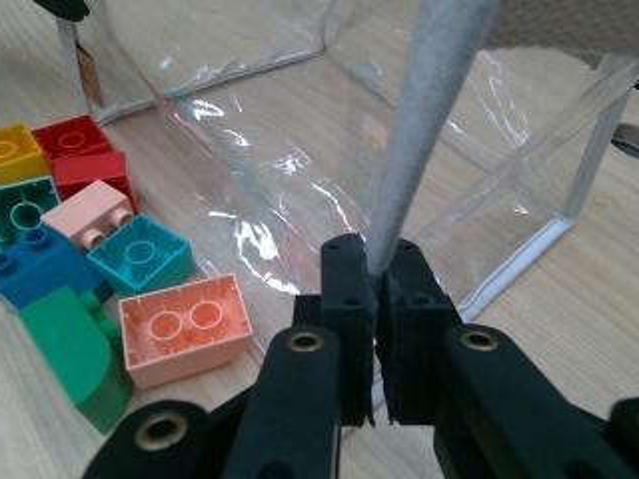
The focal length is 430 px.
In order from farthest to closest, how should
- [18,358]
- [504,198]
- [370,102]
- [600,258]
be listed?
[370,102] > [504,198] > [600,258] > [18,358]

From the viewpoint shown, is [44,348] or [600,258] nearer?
[44,348]

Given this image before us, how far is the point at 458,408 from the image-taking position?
6.9cm

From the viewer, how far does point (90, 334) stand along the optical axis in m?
0.157

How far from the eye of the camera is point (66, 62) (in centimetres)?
24.8

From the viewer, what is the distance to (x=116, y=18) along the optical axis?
37.9cm

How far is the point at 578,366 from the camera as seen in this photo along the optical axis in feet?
0.660

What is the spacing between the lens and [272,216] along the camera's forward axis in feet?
0.804

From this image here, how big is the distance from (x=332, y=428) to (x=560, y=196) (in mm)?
280

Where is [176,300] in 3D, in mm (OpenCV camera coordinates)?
(-60, 26, 183)

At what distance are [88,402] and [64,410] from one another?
0.122ft

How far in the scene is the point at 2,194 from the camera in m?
0.205

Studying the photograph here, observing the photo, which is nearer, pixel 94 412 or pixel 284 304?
pixel 94 412

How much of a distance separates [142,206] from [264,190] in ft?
0.223

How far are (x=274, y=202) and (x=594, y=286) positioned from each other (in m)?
0.184

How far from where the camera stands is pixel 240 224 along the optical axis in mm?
239

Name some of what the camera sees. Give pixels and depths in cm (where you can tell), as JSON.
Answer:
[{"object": "grey edging", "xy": [418, 128]}, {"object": "peach brick", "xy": [186, 324], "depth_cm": 18.1}]

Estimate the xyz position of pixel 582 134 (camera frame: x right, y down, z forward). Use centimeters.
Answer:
(20.5, -8.2, 33.1)
